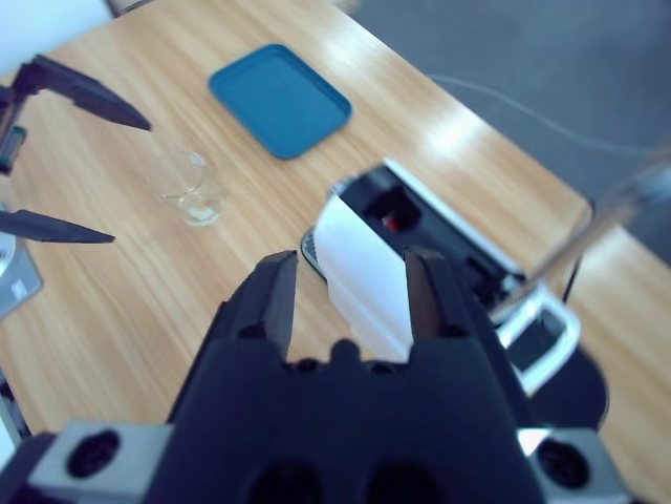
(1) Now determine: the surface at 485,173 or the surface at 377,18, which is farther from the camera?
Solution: the surface at 377,18
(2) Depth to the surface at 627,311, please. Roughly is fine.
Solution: 434 mm
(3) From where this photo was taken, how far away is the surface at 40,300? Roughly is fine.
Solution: 418 mm
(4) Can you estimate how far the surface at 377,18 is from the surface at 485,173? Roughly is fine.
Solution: 1859 mm
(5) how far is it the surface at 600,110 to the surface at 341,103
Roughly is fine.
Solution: 1791 mm
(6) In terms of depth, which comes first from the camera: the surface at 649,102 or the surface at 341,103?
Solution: the surface at 341,103
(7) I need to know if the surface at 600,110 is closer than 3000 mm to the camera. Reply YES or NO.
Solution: YES
